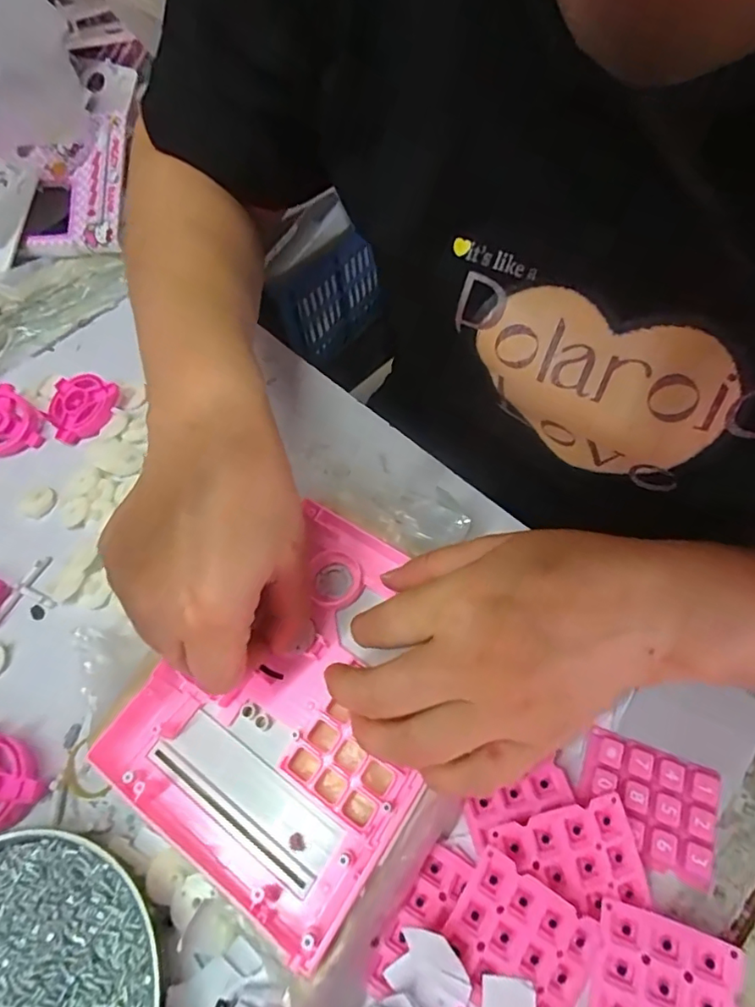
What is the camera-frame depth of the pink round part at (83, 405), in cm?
40.0
